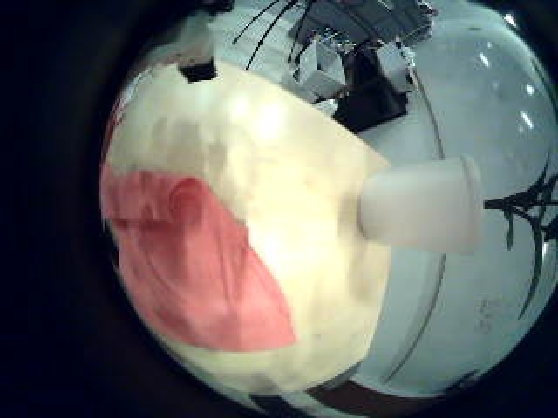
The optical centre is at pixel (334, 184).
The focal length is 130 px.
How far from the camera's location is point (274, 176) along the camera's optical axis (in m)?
0.151

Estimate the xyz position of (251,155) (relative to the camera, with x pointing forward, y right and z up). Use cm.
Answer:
(13.4, -9.6, 3.3)

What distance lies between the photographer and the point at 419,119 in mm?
796

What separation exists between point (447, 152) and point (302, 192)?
88.6cm

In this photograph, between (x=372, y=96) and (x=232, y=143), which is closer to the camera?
(x=232, y=143)

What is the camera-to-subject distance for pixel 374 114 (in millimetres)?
977

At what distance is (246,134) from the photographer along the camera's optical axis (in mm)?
131

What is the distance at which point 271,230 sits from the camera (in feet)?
0.463

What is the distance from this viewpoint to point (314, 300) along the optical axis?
0.164 meters

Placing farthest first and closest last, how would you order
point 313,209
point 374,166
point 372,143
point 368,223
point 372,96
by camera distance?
point 372,143 > point 372,96 > point 374,166 > point 368,223 > point 313,209

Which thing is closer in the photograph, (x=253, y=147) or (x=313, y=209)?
(x=253, y=147)

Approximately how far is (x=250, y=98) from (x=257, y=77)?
0.043m

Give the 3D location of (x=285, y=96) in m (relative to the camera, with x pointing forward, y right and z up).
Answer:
(0.168, -0.075, 0.133)

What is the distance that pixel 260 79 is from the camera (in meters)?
0.141

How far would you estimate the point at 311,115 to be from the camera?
199mm

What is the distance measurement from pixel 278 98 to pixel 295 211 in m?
0.164

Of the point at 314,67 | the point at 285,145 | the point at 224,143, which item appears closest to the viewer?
the point at 224,143

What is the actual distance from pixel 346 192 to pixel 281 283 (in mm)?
175

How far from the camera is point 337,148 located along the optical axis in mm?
233

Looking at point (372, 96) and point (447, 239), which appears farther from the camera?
point (372, 96)

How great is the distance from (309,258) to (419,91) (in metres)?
1.299

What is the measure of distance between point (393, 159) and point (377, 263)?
0.791 metres

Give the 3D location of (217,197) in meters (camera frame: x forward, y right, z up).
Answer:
(0.097, -0.112, -0.013)
